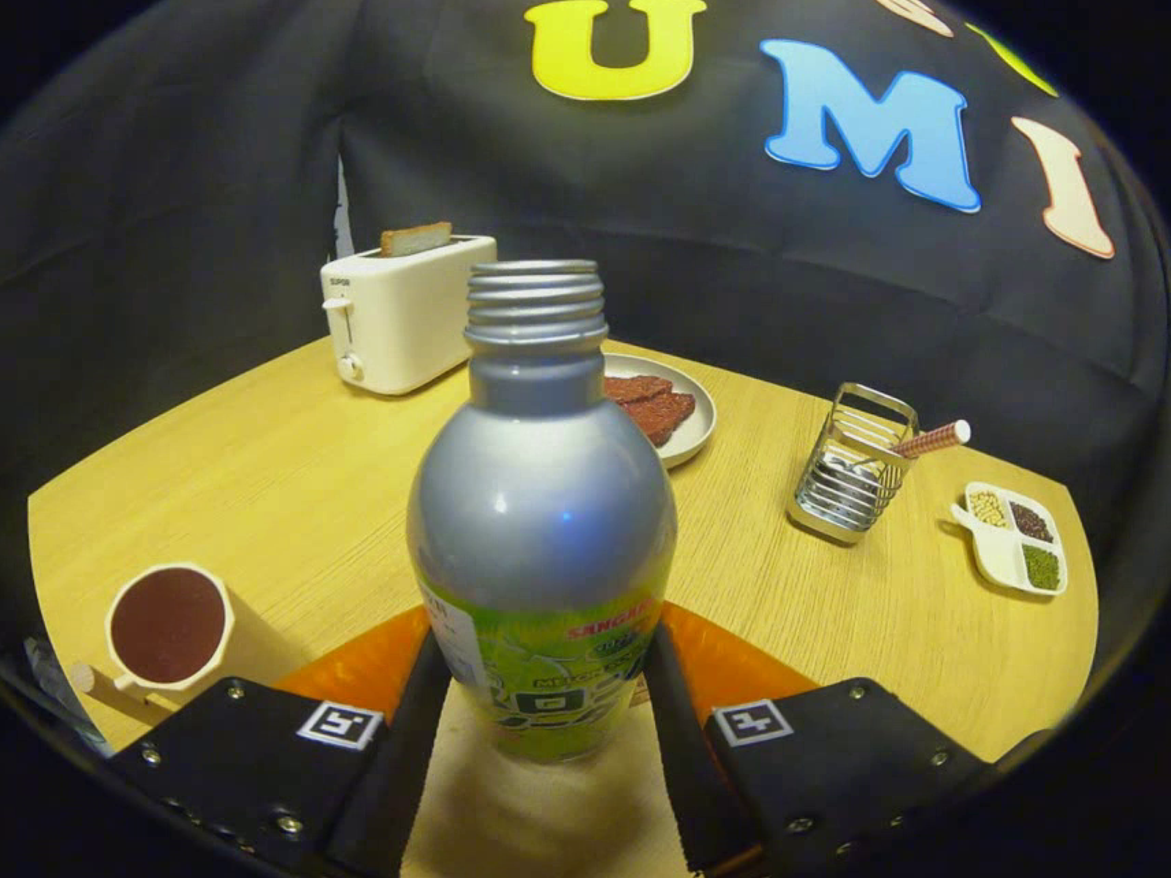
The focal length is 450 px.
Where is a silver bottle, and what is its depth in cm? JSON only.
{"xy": [542, 508], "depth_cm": 7.8}
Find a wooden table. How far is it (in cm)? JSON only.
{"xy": [270, 468], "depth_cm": 34.7}
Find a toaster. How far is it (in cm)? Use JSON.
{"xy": [402, 312], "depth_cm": 42.1}
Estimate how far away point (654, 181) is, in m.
0.528
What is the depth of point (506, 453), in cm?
8.2
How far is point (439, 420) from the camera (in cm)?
41.4
